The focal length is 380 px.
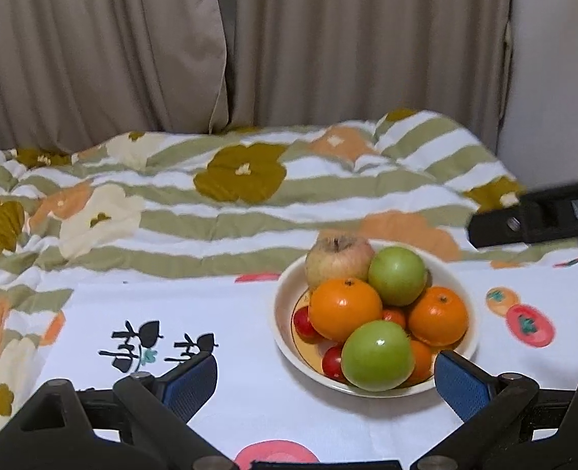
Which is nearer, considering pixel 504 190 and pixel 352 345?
pixel 352 345

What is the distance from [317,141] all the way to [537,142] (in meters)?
0.754

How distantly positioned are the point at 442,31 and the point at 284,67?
59.0cm

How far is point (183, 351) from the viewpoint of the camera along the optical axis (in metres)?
0.350

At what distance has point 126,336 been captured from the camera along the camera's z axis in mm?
369

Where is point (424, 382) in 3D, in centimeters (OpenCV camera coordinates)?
(10.4, 11.3, 26.5)

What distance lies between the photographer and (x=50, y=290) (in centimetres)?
73.1

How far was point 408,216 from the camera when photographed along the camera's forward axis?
809 mm

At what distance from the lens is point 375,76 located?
4.188 feet

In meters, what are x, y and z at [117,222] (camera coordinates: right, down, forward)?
(-0.425, -0.038, 0.876)

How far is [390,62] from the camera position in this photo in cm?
124.0

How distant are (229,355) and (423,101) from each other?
51.18 inches

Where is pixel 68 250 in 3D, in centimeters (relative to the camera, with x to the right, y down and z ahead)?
(-54.3, 2.5, 82.3)

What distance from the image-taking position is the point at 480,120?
1.306m

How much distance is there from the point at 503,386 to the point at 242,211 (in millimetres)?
830

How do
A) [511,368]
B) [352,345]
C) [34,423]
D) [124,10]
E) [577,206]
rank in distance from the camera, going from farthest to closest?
1. [124,10]
2. [511,368]
3. [352,345]
4. [577,206]
5. [34,423]

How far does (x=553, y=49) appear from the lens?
0.884 m

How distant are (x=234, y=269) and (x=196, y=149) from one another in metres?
0.545

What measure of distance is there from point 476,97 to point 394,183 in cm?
74.3

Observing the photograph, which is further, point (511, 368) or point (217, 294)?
point (217, 294)

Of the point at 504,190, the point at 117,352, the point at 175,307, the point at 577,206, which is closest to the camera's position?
the point at 577,206

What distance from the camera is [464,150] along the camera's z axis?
3.277ft
